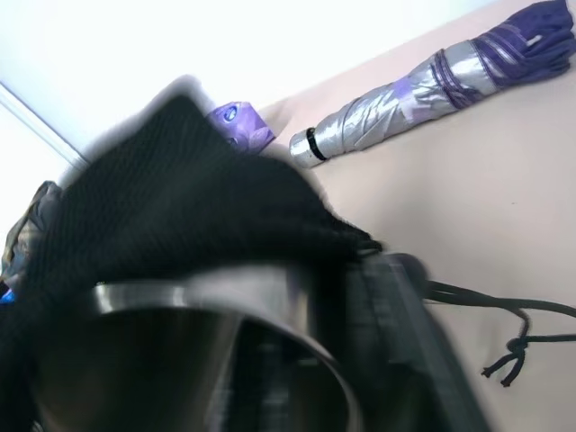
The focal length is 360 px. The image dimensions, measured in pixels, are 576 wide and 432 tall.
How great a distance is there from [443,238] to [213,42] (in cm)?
55.3

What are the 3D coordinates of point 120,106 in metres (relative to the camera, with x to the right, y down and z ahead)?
(-0.401, -0.267, 0.861)

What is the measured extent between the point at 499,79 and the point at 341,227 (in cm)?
22.3

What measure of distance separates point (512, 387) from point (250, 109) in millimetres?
366

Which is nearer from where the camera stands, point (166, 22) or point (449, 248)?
point (449, 248)

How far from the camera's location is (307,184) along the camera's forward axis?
9.4 cm

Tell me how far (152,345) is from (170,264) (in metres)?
0.015

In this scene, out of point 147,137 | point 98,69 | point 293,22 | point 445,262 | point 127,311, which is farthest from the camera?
point 98,69

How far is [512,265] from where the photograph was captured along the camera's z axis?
162 millimetres

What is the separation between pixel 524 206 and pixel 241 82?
58.0 cm

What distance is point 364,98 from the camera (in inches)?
11.29

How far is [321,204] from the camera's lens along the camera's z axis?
0.296ft

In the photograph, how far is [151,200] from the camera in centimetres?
6.7

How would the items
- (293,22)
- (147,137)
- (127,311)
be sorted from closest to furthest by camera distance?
1. (127,311)
2. (147,137)
3. (293,22)

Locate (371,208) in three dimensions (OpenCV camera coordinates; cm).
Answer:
(6.2, -0.5, 25.0)

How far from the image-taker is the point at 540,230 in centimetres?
16.5

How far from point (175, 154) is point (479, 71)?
0.240m

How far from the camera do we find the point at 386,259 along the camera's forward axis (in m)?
0.075

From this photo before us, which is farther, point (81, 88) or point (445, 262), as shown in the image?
point (81, 88)

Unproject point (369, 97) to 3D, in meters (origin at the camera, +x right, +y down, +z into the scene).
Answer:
(0.069, -0.095, 0.283)

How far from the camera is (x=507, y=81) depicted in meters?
0.236

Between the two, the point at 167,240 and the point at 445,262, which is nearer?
the point at 167,240

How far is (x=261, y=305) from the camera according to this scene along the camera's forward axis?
65 mm
